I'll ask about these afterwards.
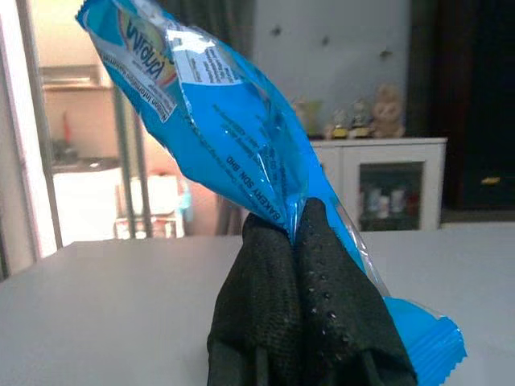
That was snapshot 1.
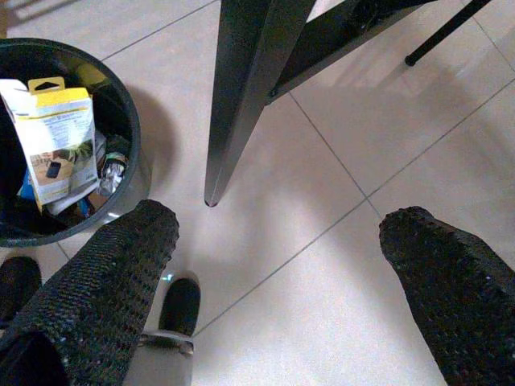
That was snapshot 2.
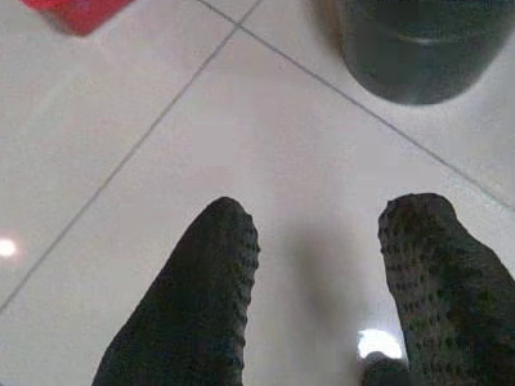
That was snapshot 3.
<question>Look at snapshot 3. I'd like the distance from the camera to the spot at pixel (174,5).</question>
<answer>74.2 centimeters</answer>
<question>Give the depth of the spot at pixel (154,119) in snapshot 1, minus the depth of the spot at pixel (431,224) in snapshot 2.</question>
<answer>3.4 centimeters</answer>
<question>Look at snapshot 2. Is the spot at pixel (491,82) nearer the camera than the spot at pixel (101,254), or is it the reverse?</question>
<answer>the spot at pixel (101,254)</answer>
